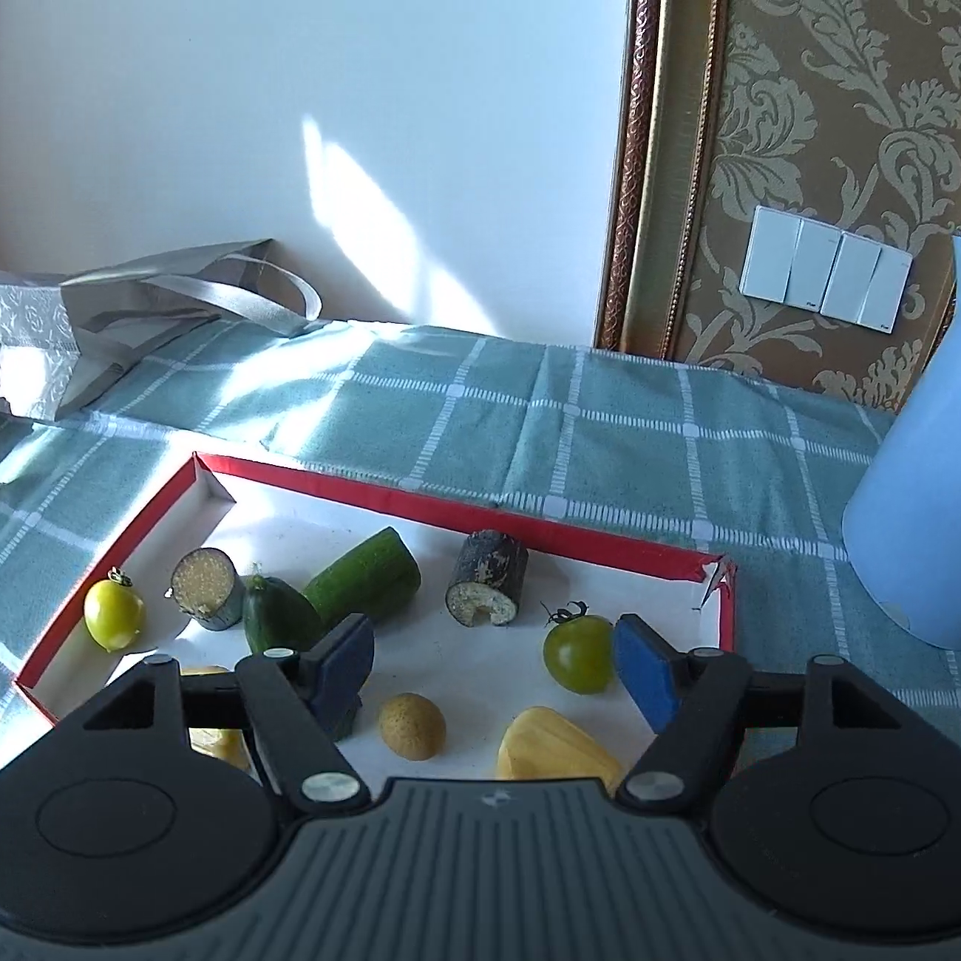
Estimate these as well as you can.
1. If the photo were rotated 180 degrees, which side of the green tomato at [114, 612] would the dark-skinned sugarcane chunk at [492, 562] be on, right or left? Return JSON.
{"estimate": "left"}
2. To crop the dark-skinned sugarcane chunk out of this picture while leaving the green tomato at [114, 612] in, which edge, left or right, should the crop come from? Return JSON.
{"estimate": "right"}
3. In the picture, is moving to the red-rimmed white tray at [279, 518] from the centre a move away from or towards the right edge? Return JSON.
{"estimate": "away from"}
